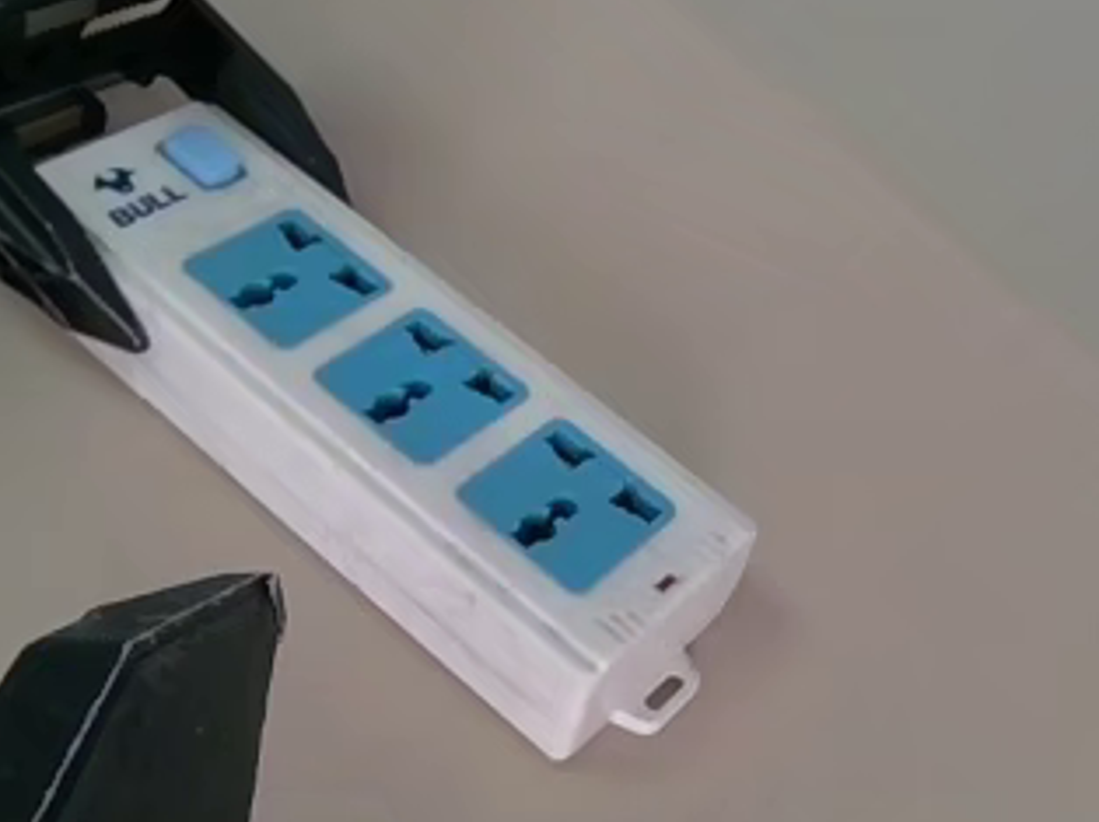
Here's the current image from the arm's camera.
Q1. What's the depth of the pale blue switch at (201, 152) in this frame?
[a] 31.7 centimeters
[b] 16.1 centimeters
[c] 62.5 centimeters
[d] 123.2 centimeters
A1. a

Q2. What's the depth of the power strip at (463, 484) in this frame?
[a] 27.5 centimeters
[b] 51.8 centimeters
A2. a

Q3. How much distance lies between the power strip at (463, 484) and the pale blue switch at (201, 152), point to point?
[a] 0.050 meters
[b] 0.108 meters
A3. b

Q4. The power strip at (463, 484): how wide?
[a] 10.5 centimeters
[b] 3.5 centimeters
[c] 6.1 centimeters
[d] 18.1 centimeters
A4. c

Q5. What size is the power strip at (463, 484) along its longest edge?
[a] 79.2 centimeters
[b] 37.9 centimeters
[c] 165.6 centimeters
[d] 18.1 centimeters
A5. d

